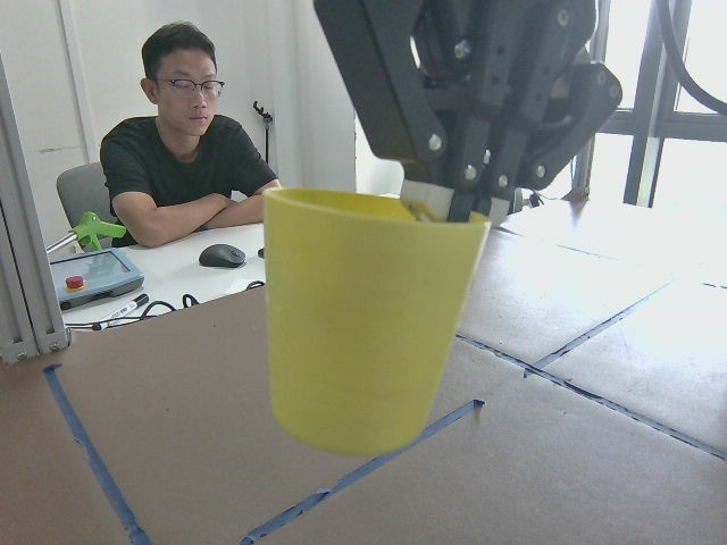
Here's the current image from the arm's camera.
Operator: How far away from the viewer does the point at x=625, y=295 sit?
Robot: Roughly 73.8 cm.
Operator: How far away from the viewer does the point at x=400, y=496 sit?
Robot: Roughly 39.7 cm.
Operator: How far away from the viewer does the point at x=554, y=112 sit?
Robot: Roughly 22.1 cm.
